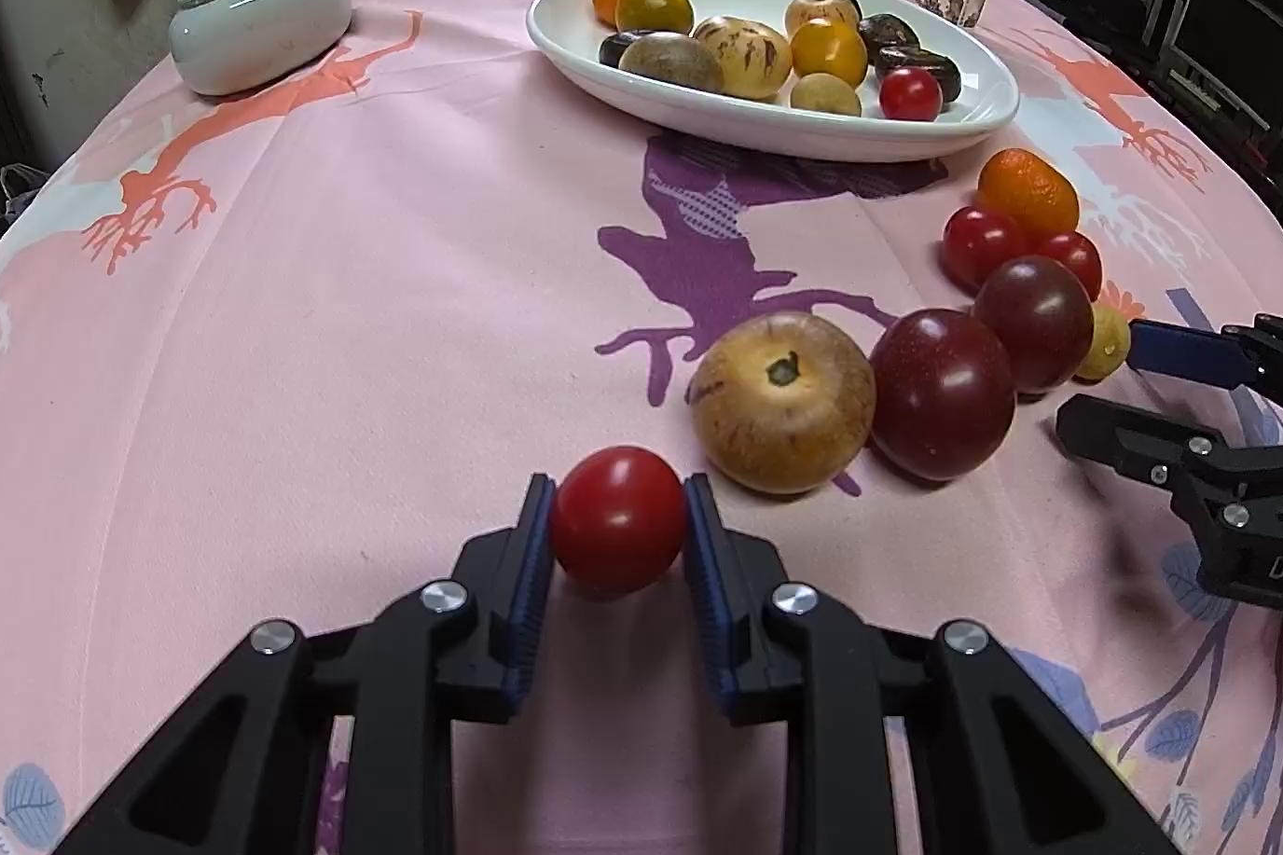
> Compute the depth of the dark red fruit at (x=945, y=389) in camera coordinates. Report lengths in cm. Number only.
11.0
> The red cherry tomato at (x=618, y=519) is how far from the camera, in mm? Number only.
101
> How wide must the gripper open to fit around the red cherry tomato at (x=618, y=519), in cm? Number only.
2.8
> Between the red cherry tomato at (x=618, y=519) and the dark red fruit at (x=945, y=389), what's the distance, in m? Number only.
0.075
